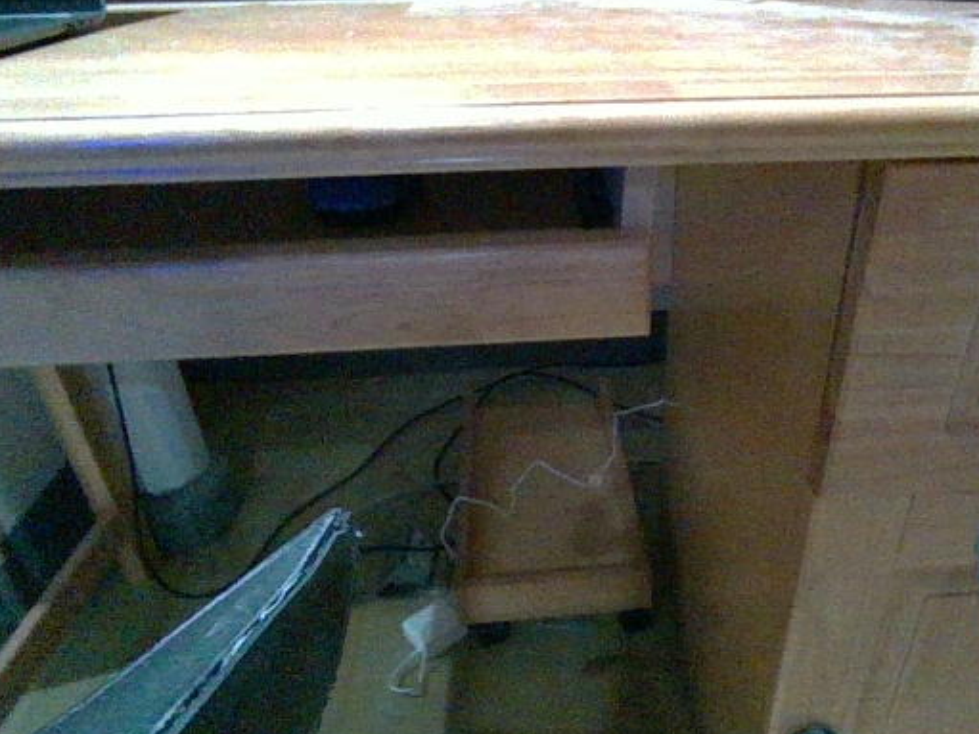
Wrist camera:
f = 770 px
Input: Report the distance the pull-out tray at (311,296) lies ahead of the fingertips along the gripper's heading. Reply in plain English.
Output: Ignoring sideways offset, the pull-out tray is ahead of the fingertips along the approach axis by 230 mm.
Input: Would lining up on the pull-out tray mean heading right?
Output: nope
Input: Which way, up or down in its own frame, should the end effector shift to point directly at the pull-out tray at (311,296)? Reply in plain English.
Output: In the end effector's frame, pointing straight at the pull-out tray at (311,296) requires the gripper to move down.
